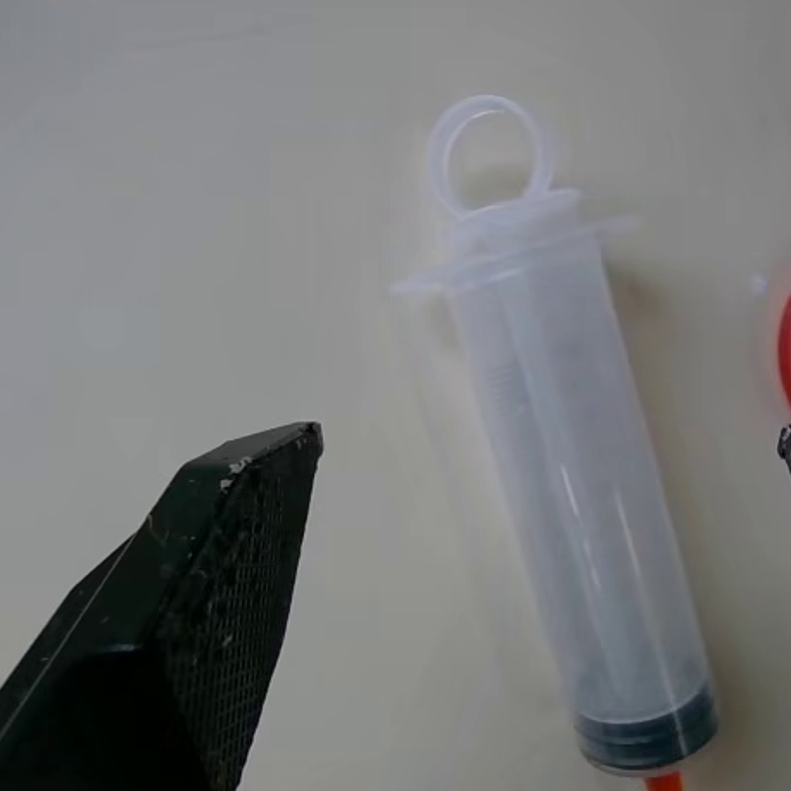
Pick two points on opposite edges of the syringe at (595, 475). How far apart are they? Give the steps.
Actual span ≈ 16.8 cm
Edge pixels: (447, 110), (704, 744)
Span in pixels = √((704 − 447)² + (744 − 110)²) = 684 px
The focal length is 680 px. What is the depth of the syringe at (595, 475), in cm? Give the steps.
Depth = focal length × actual span ÷ span in pixels = 680 × 16.8 ÷ 684 = 16.7 cm
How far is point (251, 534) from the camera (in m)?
0.074
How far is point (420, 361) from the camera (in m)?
0.167
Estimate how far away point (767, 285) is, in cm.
19.1
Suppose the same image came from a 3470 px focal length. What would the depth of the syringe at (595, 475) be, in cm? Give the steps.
Depth = focal length × actual span ÷ span in pixels = 3470 × 16.8 ÷ 684 = 85.2 cm
